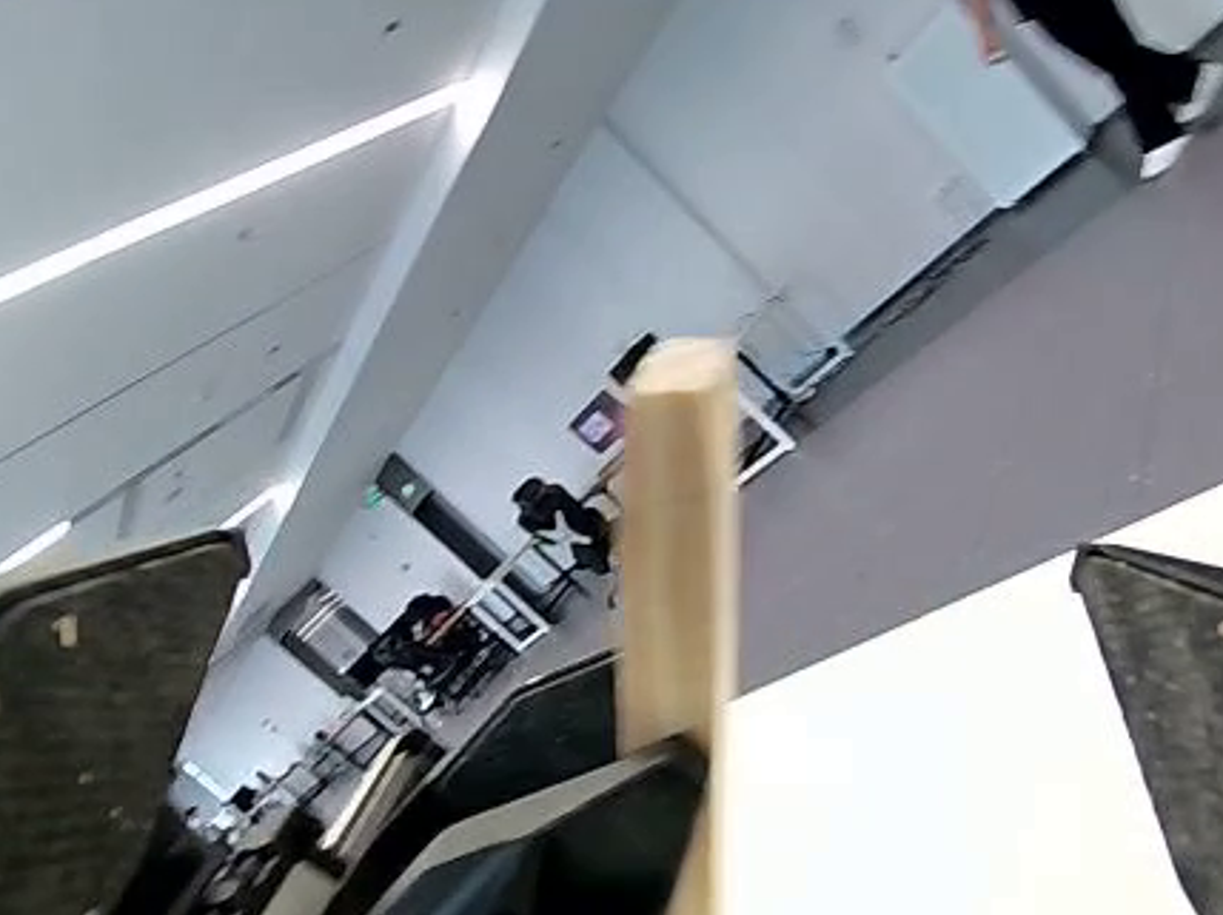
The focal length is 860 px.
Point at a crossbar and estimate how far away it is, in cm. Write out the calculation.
Pixel: (677, 671)
Edges: (618, 731), (718, 733)
Size in pixels = √((718 - 618)² + (733 - 731)²) = 100 px
Physical size ≈ 1.5 cm
Distance = focal length · physical size / size in pixels = 860 · 1.5 / 100 = 12.9 cm
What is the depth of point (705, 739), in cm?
12.2
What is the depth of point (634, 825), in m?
0.115
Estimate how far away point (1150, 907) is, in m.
0.312
